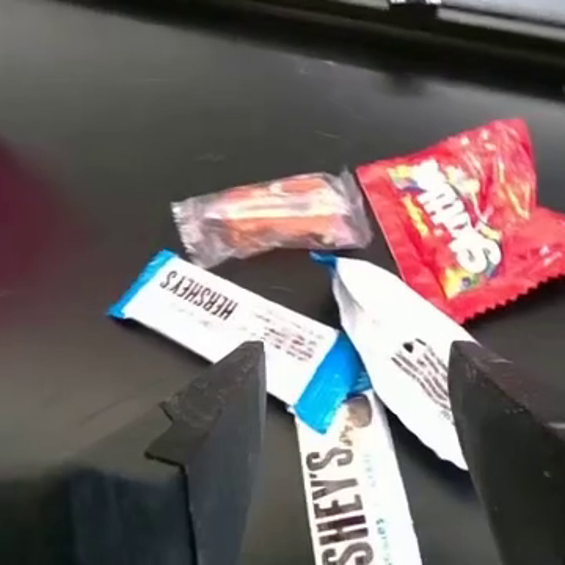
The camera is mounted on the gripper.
Operator: From the camera's view, does the red packets at (479, 212) sit to the right or to the left of the blue-and-white bars at (236, 316)?
Robot: right
Operator: Image-space vertical direction of the blue-and-white bars at (236, 316) relative to the red packets at (479, 212): up or down?
Robot: down
